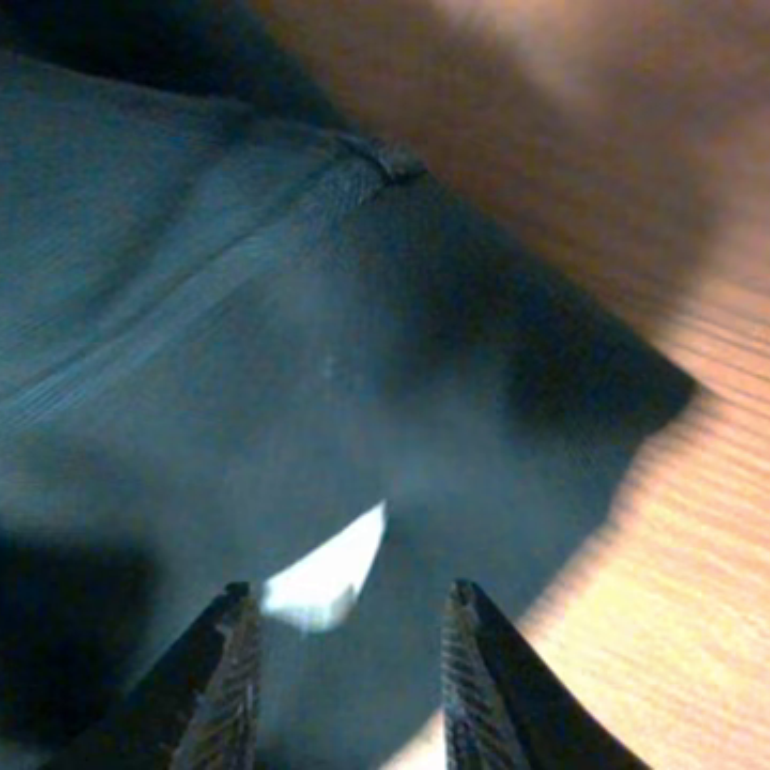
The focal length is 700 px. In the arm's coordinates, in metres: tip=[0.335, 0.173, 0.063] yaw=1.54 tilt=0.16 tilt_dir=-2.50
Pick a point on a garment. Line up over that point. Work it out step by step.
Garment: at (105, 324)
Going straight down, the gripper lands at: (385, 440)
Error right in the image ≈ -0.063 m
Error up in the image ≈ 0.028 m
Image right, in the arm's axes = (cos(yaw), sin(yaw)) = (cos(1.54), sin(1.54)) = (0.031, 1.000)
Image up, in the arm's axes = (-sin(yaw), cos(yaw)) = (-1.000, 0.031)
Move = error right · image right + error up · image up = -0.063 · (0.031, 1.000) + 0.028 · (-1.000, 0.031) = (-0.030, -0.062) m
Goal = tip + move = (0.335, 0.173) + (-0.030, -0.062) = (0.305, 0.111) m
Distance to move = √((-0.030)² + (-0.062)²) = 0.069 m
Already lined up (within 0.02 m)? 0.069 ≥ 0.02, so no
